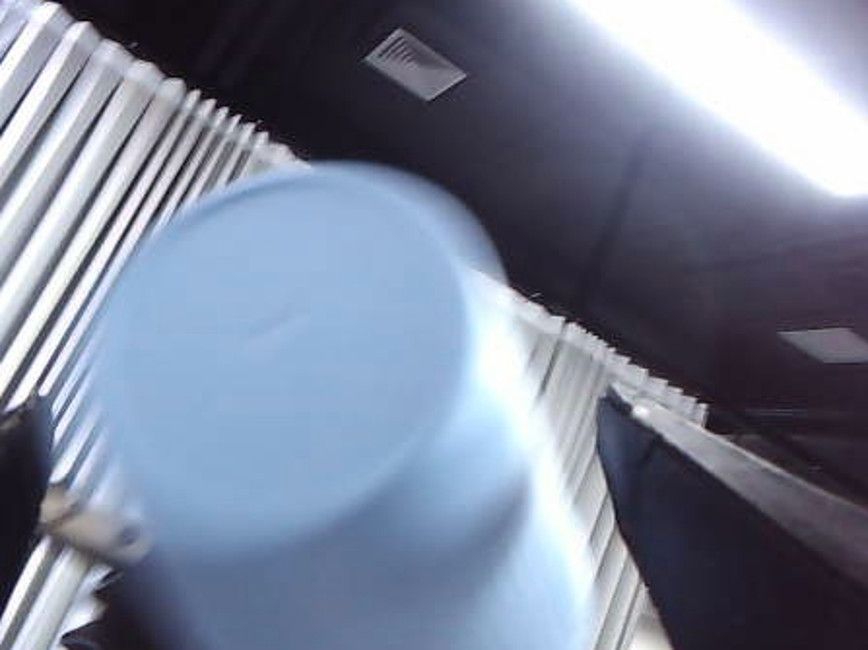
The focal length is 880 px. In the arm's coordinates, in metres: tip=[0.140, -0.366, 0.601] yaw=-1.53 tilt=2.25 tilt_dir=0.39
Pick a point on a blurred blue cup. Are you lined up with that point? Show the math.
Blurred blue cup: at (272, 357)
Spot straight below the gripper: (240, 622)
Offset right in the image ≈ -0.009 m (as if seen from straight overhead; perspective puts the point's pixel right of the landing spot)
Offset up in the image ≈ -0.016 m (as if seen from straight overhead; perspective puts the point's pixel above the landing spot)
Image right, in the arm's axes = (cos(yaw), sin(yaw)) = (cos(-1.53), sin(-1.53)) = (0.041, -0.999)
Image up, in the arm's axes = (-sin(yaw), cos(yaw)) = (0.999, 0.041)
Move = offset right × image right + offset up × image up = -0.009 × (0.041, -0.999) + (-0.016) × (0.999, 0.041) = (-0.016, 0.008) m
Target = tip + move = (0.140, -0.366) + (-0.016, 0.008) = (0.124, -0.358) m
Distance to move = √((-0.016)² + 0.008²) = 0.018 m
Lined up (within 0.02 m)? 0.018 < 0.02, so yes
